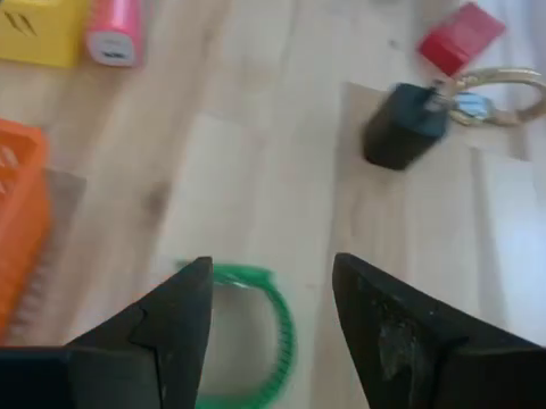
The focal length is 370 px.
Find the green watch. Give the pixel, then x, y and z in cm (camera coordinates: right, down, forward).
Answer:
(263, 324), at (-0.5, 5.8, 17.7)

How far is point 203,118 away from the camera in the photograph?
21.6cm

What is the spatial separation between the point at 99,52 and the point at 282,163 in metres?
0.124

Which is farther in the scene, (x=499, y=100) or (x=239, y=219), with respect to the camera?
(x=499, y=100)

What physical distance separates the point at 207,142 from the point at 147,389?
172 millimetres

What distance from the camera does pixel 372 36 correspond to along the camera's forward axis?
27.7cm

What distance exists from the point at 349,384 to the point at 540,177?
0.633ft

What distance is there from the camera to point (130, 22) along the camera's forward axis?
0.198 metres

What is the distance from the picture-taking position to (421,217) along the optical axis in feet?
0.733

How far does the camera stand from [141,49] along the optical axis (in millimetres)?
221

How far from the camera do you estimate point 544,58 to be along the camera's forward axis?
0.310 metres

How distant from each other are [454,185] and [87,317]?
0.726ft

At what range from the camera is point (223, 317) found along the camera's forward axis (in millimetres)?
174

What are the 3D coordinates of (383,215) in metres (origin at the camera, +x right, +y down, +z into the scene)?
(0.063, 0.006, 0.218)

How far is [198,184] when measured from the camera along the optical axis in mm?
198

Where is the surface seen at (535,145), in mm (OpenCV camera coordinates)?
(181, -41, 268)

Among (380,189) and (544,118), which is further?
(544,118)

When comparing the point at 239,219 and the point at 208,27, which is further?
the point at 208,27
